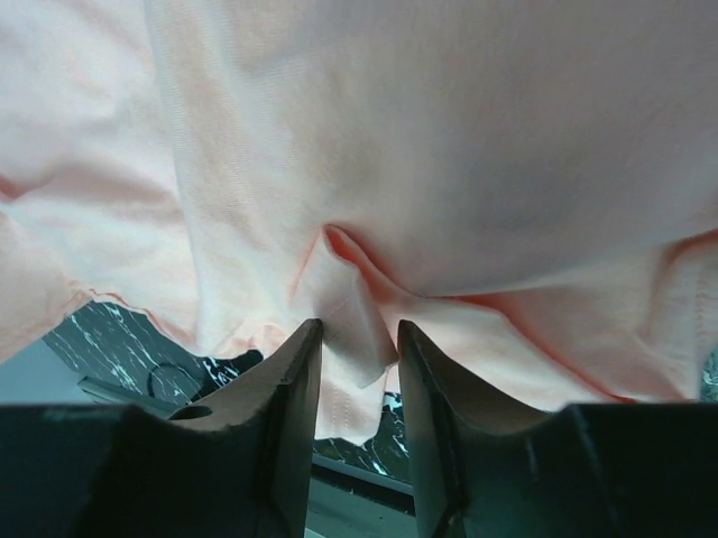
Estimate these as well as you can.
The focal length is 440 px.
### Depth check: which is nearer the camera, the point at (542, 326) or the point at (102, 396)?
The point at (542, 326)

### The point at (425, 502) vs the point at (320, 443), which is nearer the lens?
The point at (425, 502)

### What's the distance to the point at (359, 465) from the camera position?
0.298 metres

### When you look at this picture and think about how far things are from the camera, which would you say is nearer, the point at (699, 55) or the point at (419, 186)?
The point at (699, 55)

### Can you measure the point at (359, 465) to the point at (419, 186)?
0.233 metres

